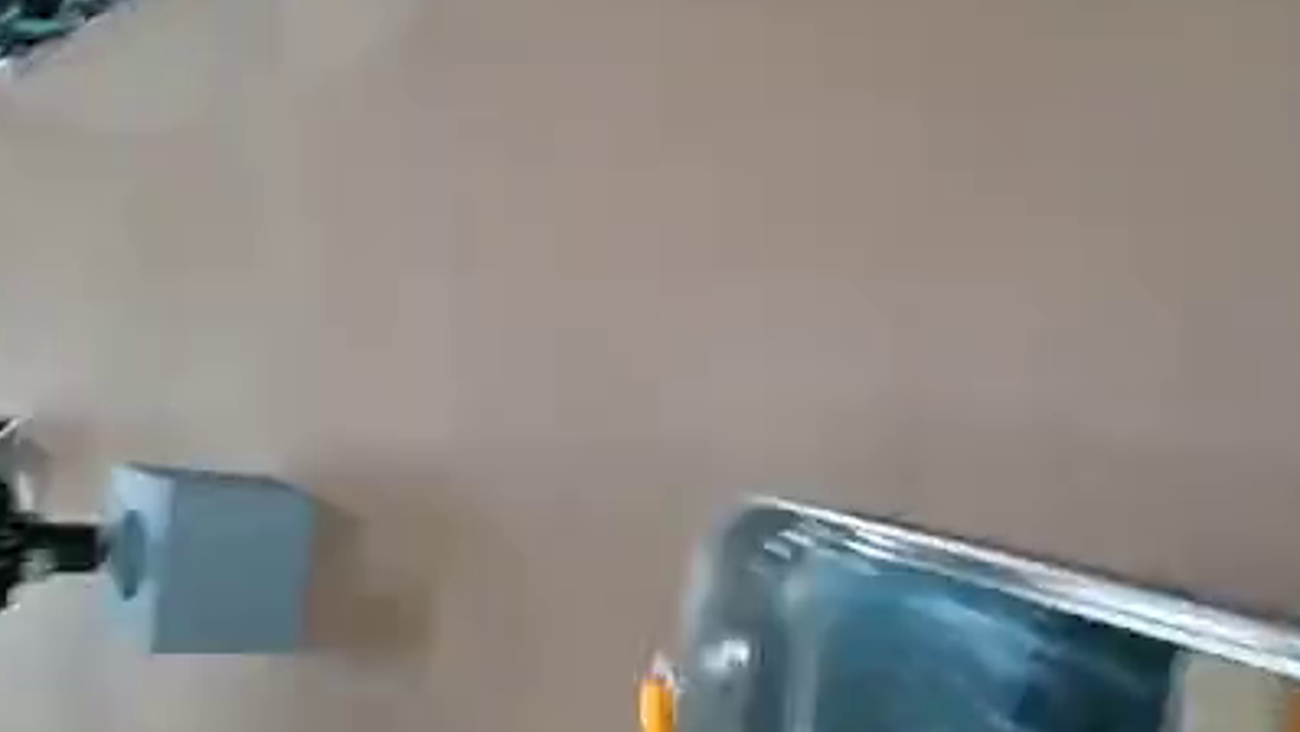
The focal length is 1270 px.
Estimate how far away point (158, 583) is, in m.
0.641
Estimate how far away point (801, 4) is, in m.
0.430
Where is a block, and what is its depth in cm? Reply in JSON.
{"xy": [207, 573], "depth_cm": 65.7}
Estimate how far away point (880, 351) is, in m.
0.390
